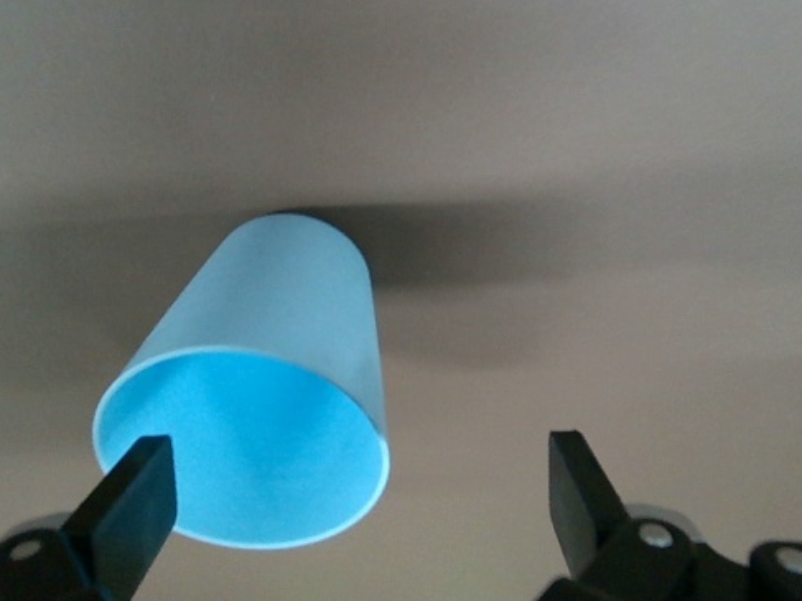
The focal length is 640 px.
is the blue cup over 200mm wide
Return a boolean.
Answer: false
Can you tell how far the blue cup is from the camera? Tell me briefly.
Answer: Maybe 231mm.
